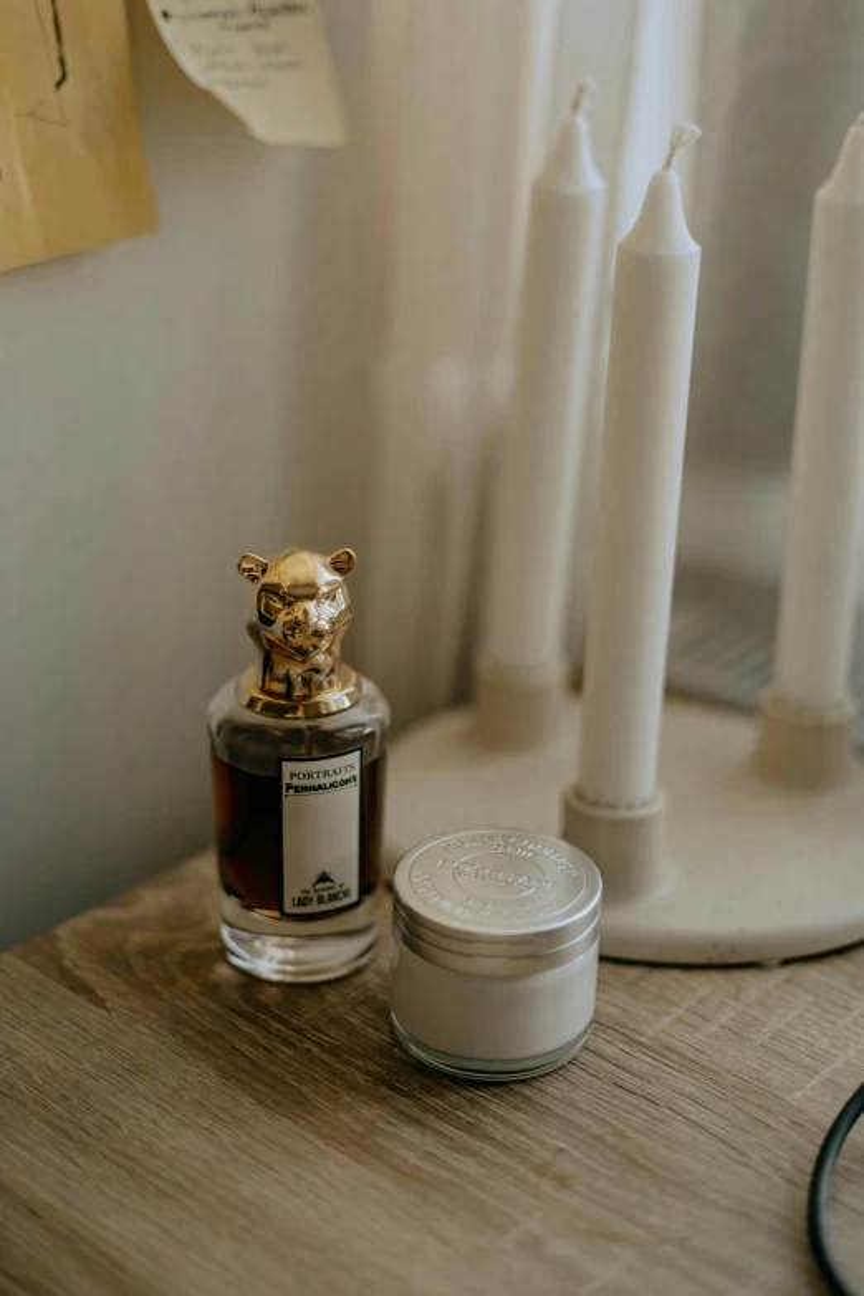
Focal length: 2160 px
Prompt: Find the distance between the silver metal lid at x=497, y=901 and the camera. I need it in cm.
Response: 66.6 centimeters

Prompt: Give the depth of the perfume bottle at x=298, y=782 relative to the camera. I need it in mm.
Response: 686 millimeters

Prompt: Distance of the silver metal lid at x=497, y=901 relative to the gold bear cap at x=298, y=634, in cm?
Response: 10.3 centimeters

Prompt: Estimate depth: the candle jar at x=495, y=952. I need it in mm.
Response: 650 millimeters

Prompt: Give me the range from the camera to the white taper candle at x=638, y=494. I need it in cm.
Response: 68.9 centimeters

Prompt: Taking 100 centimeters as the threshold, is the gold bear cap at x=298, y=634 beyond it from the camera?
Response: no

